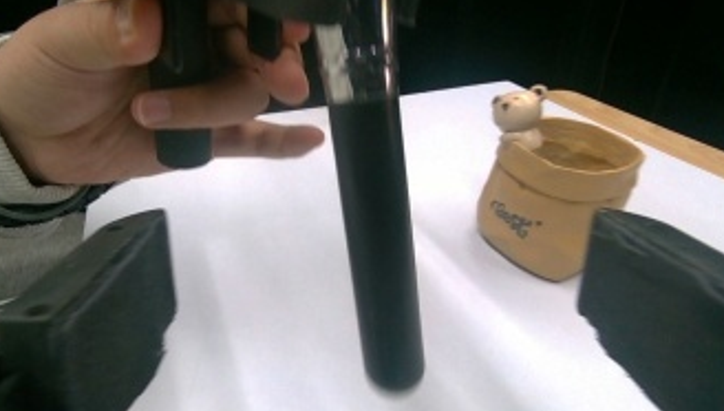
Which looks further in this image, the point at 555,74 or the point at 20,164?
the point at 555,74

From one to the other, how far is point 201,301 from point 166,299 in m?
0.192

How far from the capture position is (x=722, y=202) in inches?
15.34

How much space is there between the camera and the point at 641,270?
7.7cm

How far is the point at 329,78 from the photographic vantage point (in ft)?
0.345

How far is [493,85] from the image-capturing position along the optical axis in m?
0.625

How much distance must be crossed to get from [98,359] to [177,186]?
0.339 metres

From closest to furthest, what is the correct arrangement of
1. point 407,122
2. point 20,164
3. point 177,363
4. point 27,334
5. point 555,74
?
point 27,334 < point 20,164 < point 177,363 < point 407,122 < point 555,74

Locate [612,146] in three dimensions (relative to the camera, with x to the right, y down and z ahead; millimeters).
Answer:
(152, -36, 301)

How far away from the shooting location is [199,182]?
38.9 centimetres

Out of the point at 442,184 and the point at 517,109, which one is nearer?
the point at 517,109

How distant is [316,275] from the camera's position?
0.297 metres

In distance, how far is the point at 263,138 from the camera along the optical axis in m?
0.226

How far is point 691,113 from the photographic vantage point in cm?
134.4

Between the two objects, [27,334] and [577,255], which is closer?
[27,334]

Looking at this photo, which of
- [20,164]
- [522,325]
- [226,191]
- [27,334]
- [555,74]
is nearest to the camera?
[27,334]

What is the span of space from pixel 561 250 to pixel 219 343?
0.656 feet

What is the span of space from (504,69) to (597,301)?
4.059 ft

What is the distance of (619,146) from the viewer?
0.297 metres

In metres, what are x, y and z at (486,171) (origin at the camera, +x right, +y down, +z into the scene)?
(0.107, -0.030, 0.423)

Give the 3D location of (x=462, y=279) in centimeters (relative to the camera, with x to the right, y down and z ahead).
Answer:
(6.1, 4.5, 30.0)

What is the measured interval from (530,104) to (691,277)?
0.747 ft

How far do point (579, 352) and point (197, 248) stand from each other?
234mm
